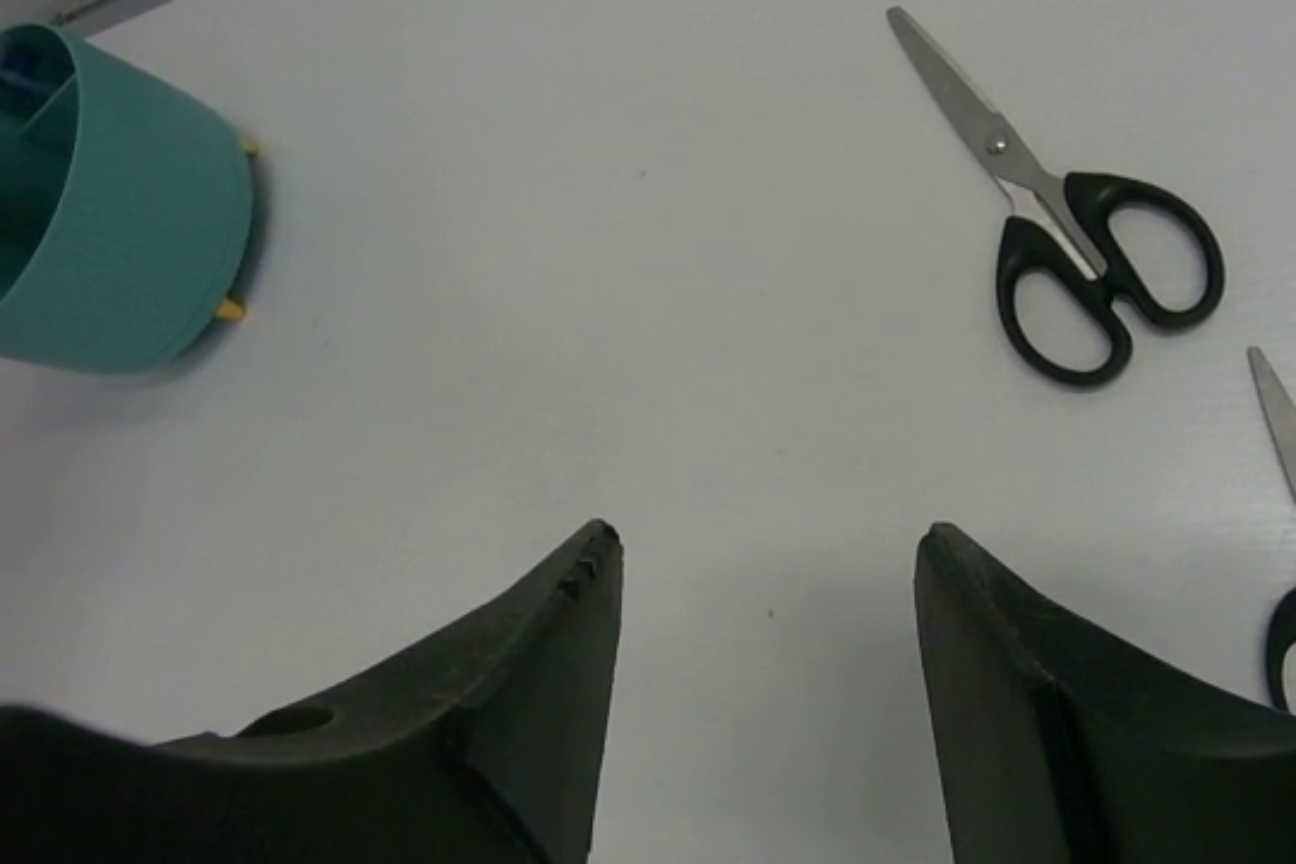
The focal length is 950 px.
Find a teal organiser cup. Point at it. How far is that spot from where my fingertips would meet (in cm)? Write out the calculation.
Where the fingertips would meet: at (767, 548), depth ≈ 14.9 cm
Teal organiser cup: at (126, 178), depth ≈ 39.4 cm
Ahead = object depth − fingertip depth = 39.4 − 14.9 = 24.5 cm
Right of the fingertips ≈ -27.4 cm
Down from the fingertips ≈ -11.7 cm
Total distance = √(ahead² + right² + down²) = √(24.5² + (-27.4)² + (-11.7)²) = 38.6 cm
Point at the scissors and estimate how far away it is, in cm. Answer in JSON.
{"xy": [1064, 238], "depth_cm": 29.0}
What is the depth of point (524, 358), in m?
0.378
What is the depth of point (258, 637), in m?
0.414
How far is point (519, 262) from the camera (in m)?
0.390
